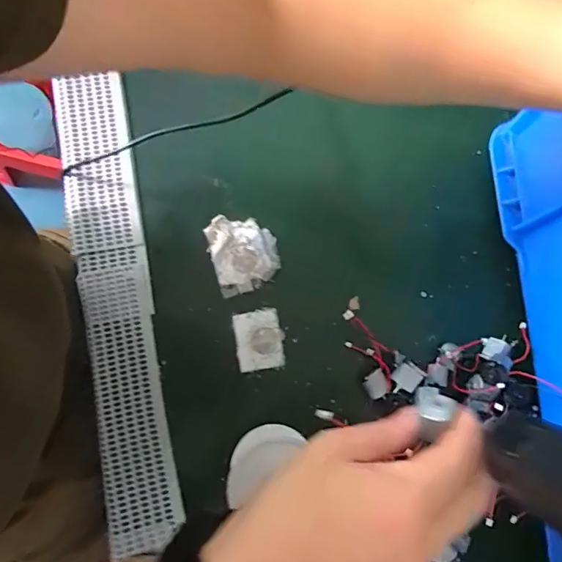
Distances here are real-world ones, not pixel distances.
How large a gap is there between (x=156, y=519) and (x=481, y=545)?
33.1 cm

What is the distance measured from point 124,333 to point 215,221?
0.116m

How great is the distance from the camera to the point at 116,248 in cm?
37.9

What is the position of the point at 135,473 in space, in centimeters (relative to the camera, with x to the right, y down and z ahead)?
(-11.0, 14.5, 34.9)

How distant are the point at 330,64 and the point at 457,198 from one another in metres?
0.222

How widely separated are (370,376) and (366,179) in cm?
18.5

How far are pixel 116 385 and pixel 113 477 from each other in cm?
6.7

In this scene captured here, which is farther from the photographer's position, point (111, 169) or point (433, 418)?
point (111, 169)

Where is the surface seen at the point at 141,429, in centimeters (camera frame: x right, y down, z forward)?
(-10.6, 11.4, 35.5)

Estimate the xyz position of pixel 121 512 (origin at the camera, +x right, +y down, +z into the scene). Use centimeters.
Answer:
(-11.7, 17.0, 34.2)

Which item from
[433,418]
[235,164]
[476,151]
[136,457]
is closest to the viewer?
[433,418]

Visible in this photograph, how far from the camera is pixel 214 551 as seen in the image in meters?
0.202

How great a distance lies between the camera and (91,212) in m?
0.381

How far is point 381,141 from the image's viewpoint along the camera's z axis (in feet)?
1.368

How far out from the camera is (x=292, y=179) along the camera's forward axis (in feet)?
1.477

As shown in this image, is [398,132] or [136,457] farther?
[398,132]

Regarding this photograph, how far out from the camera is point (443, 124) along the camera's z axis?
0.396 metres

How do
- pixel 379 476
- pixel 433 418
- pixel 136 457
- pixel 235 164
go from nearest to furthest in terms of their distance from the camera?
pixel 379 476, pixel 433 418, pixel 136 457, pixel 235 164

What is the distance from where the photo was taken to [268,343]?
373 millimetres

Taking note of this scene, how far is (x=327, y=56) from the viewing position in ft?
0.776

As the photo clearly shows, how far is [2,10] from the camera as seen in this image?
197mm

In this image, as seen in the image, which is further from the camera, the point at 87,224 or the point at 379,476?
the point at 87,224

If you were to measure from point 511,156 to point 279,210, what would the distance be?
0.694 ft
